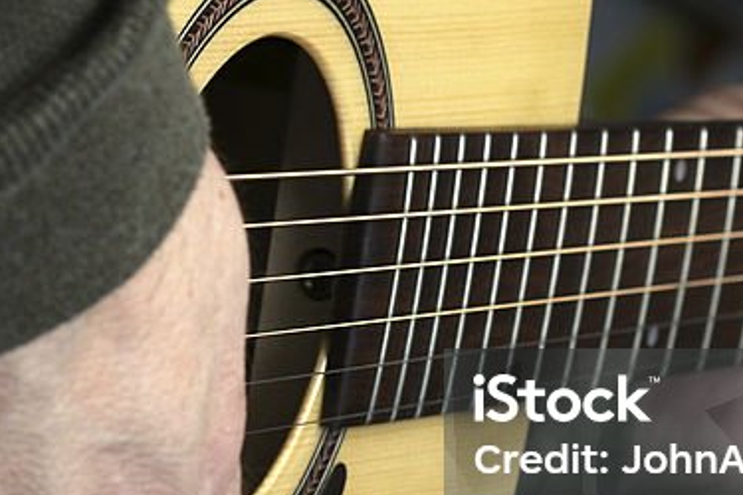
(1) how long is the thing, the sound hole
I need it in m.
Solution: 0.084m
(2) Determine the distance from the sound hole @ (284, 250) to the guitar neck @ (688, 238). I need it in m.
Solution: 0.113m
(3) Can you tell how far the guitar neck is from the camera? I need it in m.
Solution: 0.616m
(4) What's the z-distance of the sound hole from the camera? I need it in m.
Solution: 0.545m
